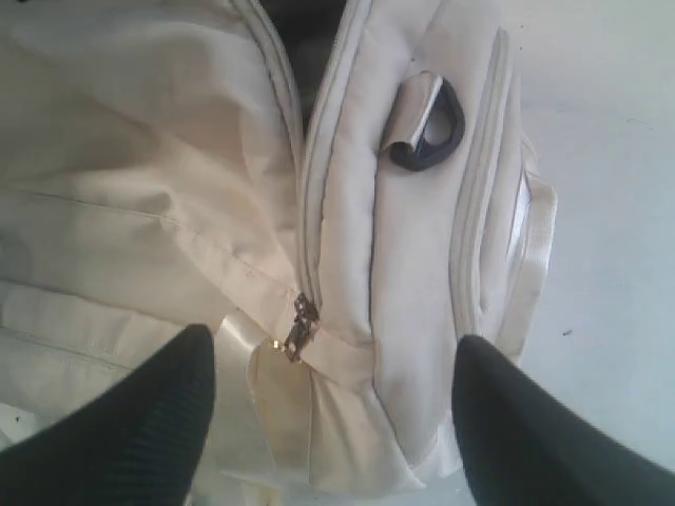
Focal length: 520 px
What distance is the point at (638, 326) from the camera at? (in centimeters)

38.1 centimeters

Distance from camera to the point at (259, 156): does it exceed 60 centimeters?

Nope

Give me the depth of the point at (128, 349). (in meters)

0.316 meters

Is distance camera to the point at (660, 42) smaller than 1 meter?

Yep

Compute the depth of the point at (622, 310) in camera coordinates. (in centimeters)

38.6 centimeters

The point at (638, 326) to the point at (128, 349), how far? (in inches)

13.8 inches

